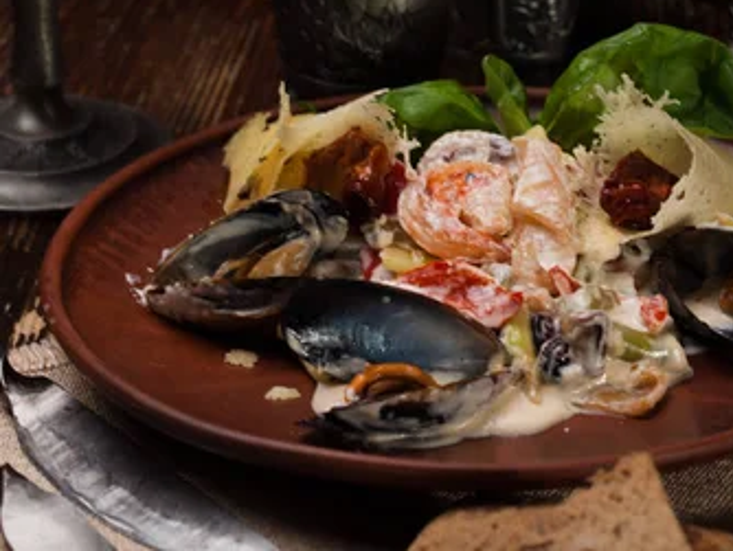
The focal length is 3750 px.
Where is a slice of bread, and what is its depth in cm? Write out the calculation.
Position in the image: (571, 519)
Opposite edges: (411, 545), (670, 505)
Apparent size = √((670 - 411)² + (545 - 505)²) = 262 px
Physical size ≈ 6.9 cm
Depth = focal length · physical size / apparent size = 3750 · 6.9 / 262 = 98.8 cm
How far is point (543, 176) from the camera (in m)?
1.114
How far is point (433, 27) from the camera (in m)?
1.252
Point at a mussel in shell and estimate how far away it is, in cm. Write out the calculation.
Position in the image: (382, 330)
Opposite edges: (284, 317), (503, 352)
Apparent size = √((503 - 284)² + (352 - 317)²) = 222 px
Physical size ≈ 6.3 cm
Depth = focal length · physical size / apparent size = 3750 · 6.3 / 222 = 106.4 cm
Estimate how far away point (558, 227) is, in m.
1.101
